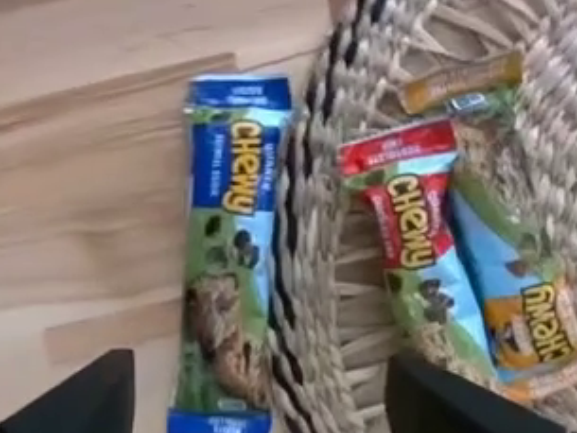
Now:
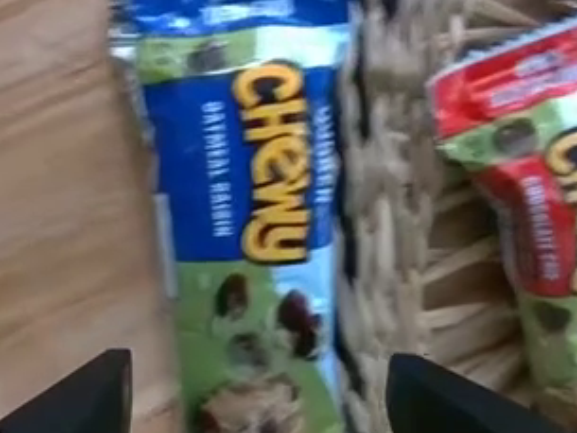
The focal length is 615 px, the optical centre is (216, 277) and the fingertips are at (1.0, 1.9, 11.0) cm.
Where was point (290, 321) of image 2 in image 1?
[239, 244]
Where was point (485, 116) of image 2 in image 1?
[365, 167]
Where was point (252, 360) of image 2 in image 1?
[218, 262]
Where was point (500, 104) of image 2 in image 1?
[373, 162]
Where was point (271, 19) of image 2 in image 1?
[256, 105]
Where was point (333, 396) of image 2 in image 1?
[264, 299]
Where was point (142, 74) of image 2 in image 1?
[194, 120]
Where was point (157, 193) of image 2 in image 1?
[190, 176]
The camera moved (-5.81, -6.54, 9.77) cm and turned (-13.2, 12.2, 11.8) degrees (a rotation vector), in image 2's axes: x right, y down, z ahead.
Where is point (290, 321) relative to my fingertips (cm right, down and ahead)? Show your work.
Same point in image 1: (239, 244)
Lens distortion: small
With the camera's turn undone = (239, 244) rotated by (13.2, -12.2, -11.8) degrees = (83, 106)
Disparity in y = 106 - 321 = -215 px
Pixels from centre = 106 - 277 = -171 px
Depth = (focal length · move down - pixels from centre · move ahead) / disparity = (615 · (-6.54) - (-171) · 9.77) / (-215) = (-4022.1 - (-1670.67)) / (-215) = -2351.43 / (-215) = 10.9 cm
Right of the camera = (x - centre x) · depth / focal length = (290 - 216) · 10.9 / 615 = 1.3 cm
Down from the camera = (y - centre y) · depth / focal length = (321 - 277) · 10.9 / 615 = 0.8 cm
Offset = (right, down, depth) - fingertips = (1.3, 0.8, 10.9) - (1.0, 1.9, 11.0) = (0.3, -1.1, -0.1) cm
Between the fingers? maybe
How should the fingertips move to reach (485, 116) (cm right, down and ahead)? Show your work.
Same point in image 1: (365, 167)
Lens distortion: small
With the camera's turn undone = (365, 167) rotated by (13.2, -12.2, -11.8) degrees = (196, 0)
Disparity in x = 196 - 485 = -289 px
Pixels from centre = 196 - 216 = -20 px
Depth = (focal length · move right - pixels from centre · move ahead) / disparity = (615 · (-5.81) - (-20) · 9.77) / (-289) = (-3573.15 - (-195.4)) / (-289) = -3377.75 / (-289) = 11.7 cm
Right of the camera = (x - centre x) · depth / focal length = (485 - 216) · 11.7 / 615 = 5.1 cm
Down from the camera = (y - centre y) · depth / focal length = (116 - 277) · 11.7 / 615 = -3.1 cm
Offset = (right, down, depth) - fingertips = (5.1, -3.1, 11.7) - (1.0, 1.9, 11.0) = (4.1, -5.0, 0.7) cm
Between the fingers? no
